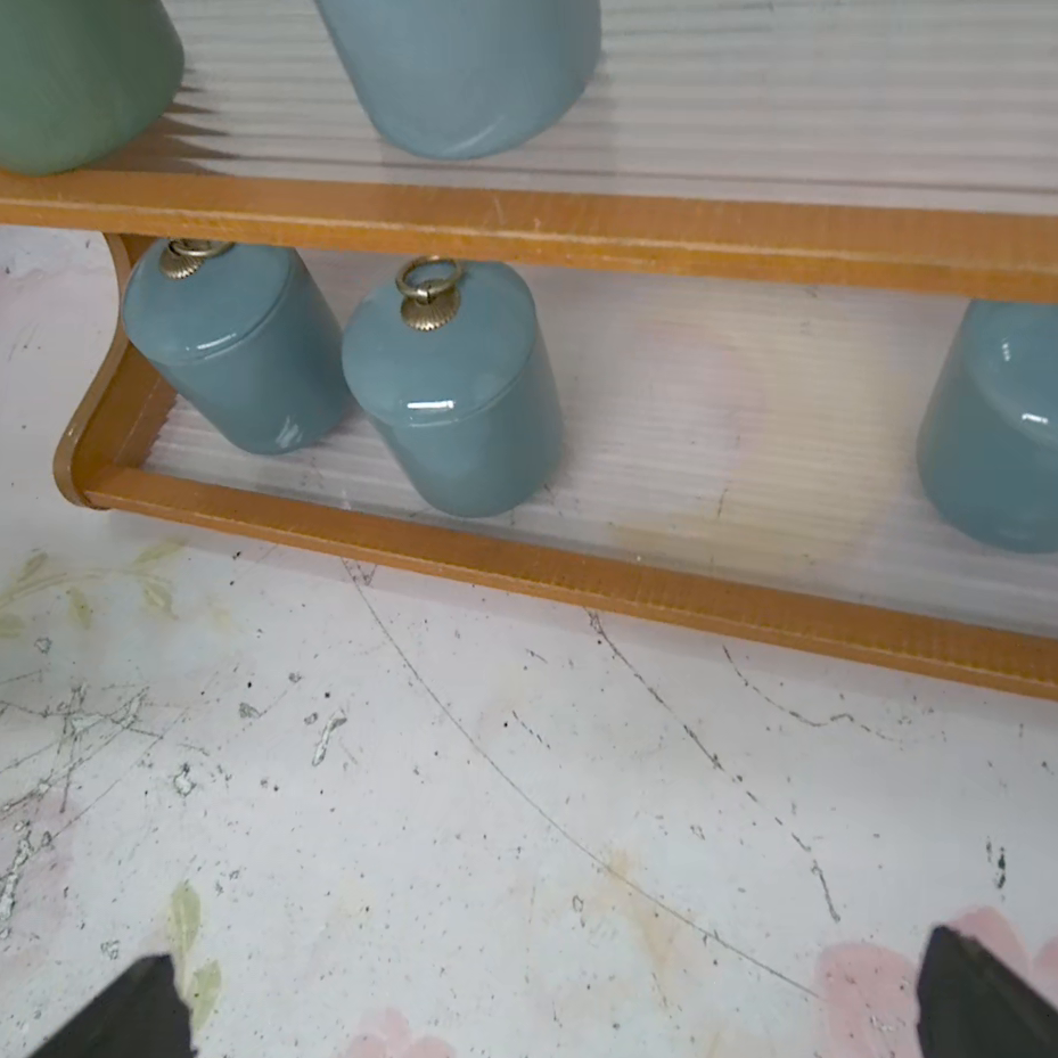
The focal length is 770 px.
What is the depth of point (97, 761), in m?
0.346
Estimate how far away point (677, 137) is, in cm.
21.1
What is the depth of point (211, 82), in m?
0.266
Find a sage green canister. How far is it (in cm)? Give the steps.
Position in the image: (448, 358)
Opposite edges: (397, 277), (538, 487)
Size in pixels = sqrt((538 - 397)^2 + (487 - 277)^2) = 253 px
Physical size: about 9.4 cm
Depth = focal length * physical size / size in pixels = 770 * 9.4 / 253 = 28.6 cm
